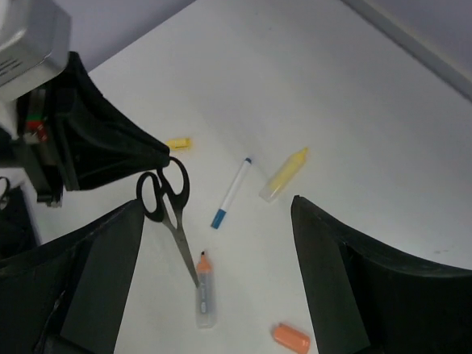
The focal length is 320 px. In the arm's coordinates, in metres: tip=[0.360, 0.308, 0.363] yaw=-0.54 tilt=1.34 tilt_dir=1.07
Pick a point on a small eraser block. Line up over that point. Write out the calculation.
Small eraser block: at (286, 335)
Spot straight below the gripper: (270, 281)
Gap right in the image ≈ 0.017 m
Gap up in the image ≈ -0.068 m
Image right, in the arm's axes = (cos(yaw), sin(yaw)) = (cos(-0.54), sin(-0.54)) = (0.858, -0.514)
Image up, in the arm's axes = (-sin(yaw), cos(yaw)) = (0.514, 0.858)
Move = gap right × image right + gap up × image up = 0.017 × (0.858, -0.514) + (-0.068) × (0.514, 0.858) = (-0.020, -0.067) m
Goal = tip + move = (0.360, 0.308) + (-0.020, -0.067) = (0.340, 0.241) m
Length of the move = √((-0.020)² + (-0.067)²) = 0.070 m
Already lined up (within 0.02 m)? 0.070 ≥ 0.02, so no
